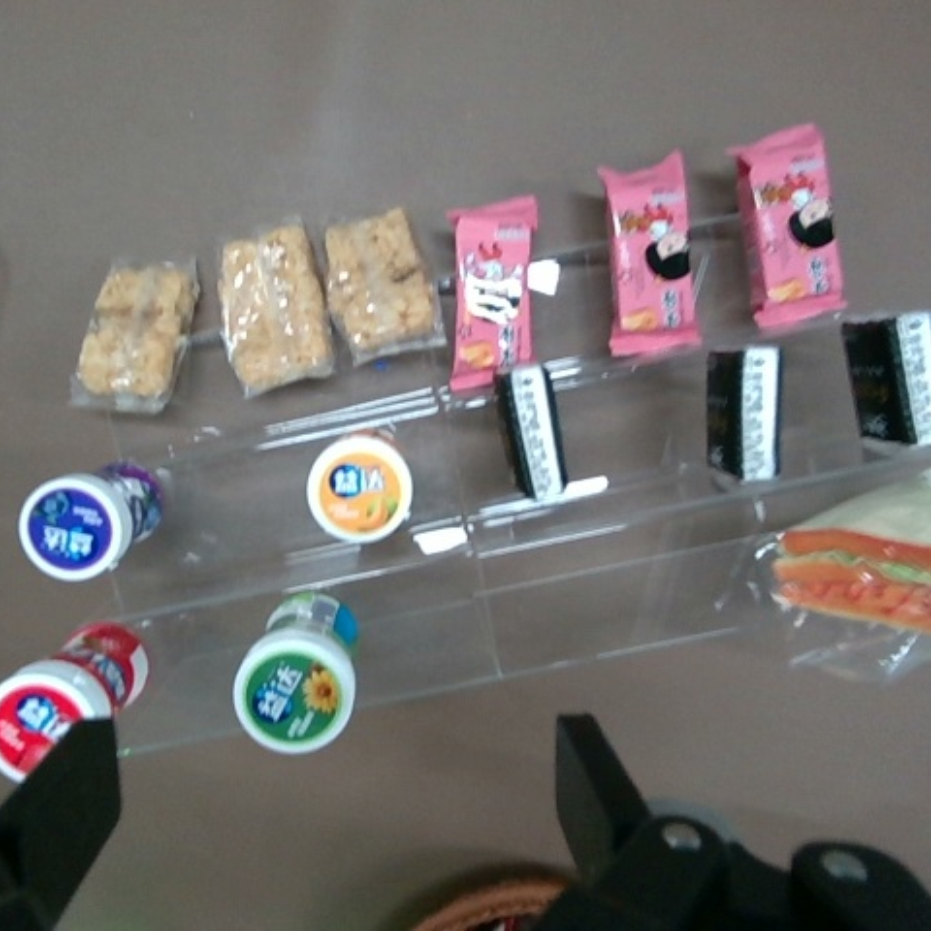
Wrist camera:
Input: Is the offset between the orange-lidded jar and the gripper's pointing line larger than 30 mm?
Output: no
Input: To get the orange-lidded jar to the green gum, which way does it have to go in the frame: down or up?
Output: down
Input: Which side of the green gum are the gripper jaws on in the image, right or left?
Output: right
